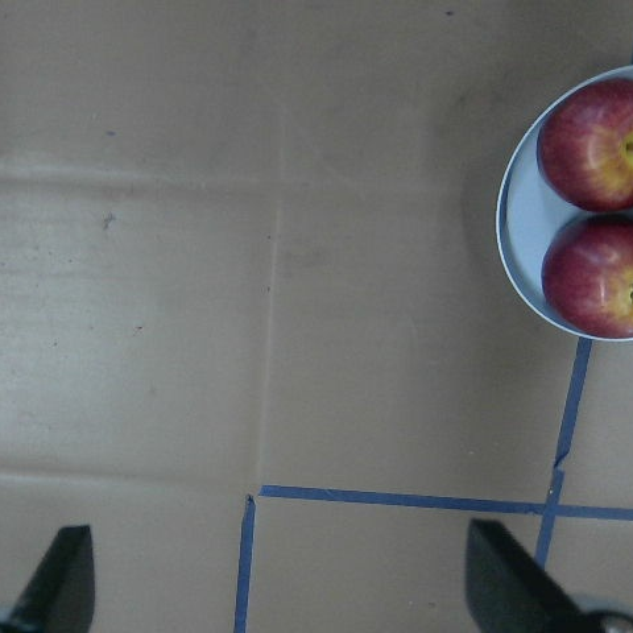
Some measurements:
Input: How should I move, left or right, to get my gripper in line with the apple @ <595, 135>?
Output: right
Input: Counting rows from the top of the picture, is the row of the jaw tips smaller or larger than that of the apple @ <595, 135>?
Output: larger
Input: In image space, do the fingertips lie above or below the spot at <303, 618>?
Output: above
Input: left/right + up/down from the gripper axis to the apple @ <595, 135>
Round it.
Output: right: 8 in, then up: 6 in
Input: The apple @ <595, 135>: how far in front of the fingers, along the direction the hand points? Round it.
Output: ~8 in
